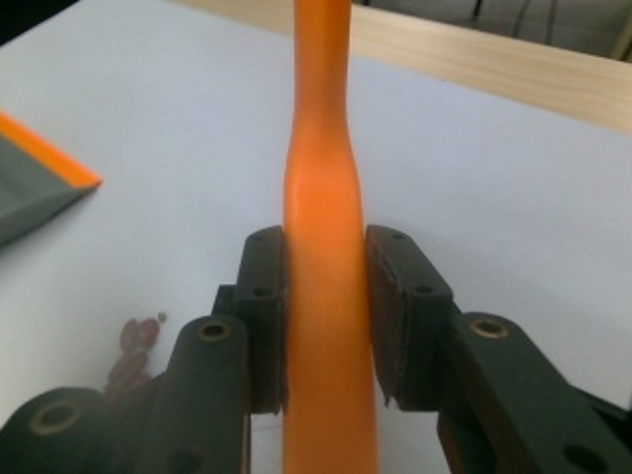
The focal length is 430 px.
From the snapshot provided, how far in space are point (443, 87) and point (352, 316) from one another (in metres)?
0.239

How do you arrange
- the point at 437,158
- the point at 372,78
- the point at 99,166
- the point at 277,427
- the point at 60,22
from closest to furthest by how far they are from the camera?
the point at 277,427
the point at 437,158
the point at 99,166
the point at 372,78
the point at 60,22

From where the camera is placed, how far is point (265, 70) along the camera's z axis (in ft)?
1.048

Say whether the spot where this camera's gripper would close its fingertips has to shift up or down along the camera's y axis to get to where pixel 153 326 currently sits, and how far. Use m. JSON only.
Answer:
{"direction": "down", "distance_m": 0.035}

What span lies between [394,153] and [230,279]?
12.0cm

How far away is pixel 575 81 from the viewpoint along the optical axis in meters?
0.308

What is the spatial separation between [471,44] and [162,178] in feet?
0.856

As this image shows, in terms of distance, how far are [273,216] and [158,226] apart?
0.066m

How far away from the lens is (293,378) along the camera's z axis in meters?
0.082

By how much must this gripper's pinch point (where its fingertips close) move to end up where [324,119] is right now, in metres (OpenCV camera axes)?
(0.001, -0.035, -0.016)

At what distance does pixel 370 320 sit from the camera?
9.2 cm

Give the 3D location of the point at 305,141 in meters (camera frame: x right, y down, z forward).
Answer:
(-0.003, -0.022, 0.097)

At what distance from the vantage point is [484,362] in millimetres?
63

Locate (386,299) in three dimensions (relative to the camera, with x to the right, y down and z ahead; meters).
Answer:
(0.013, 0.012, 0.084)

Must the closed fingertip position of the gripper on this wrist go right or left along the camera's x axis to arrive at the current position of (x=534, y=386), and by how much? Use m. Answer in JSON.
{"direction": "right", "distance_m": 0.028}

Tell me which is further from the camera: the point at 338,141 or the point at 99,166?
the point at 99,166

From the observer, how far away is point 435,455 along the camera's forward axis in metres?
0.159

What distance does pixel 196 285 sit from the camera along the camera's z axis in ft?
0.694

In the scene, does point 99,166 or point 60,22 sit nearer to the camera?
point 99,166

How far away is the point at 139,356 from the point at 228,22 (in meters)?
0.304

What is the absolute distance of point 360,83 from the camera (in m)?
0.297

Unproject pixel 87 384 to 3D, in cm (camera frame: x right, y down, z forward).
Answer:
(-10.3, 6.6, 18.5)

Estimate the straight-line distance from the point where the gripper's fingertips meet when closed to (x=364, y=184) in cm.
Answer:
13.6

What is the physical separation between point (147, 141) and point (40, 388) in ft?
0.546

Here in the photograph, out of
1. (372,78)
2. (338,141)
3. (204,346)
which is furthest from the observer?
(372,78)

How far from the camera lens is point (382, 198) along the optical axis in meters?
0.234

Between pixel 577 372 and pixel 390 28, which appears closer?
pixel 577 372
